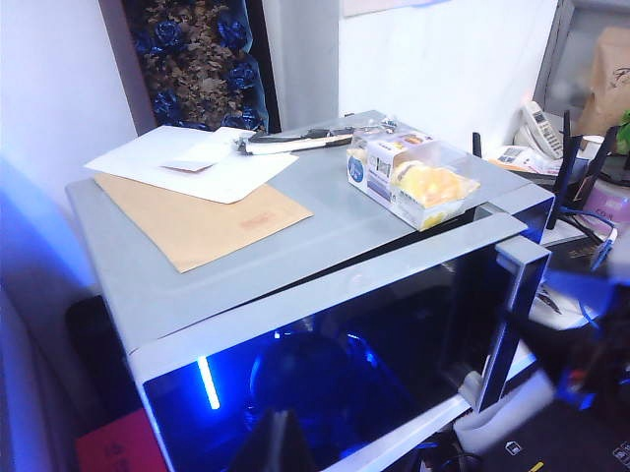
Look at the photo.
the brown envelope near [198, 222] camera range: 43.9 centimetres
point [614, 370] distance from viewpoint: 34.5 centimetres
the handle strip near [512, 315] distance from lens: 44.5 centimetres
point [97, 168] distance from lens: 52.5 centimetres
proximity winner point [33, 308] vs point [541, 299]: point [541, 299]
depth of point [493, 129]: 109.5 centimetres
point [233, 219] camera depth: 44.4 centimetres
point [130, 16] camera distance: 62.9 centimetres
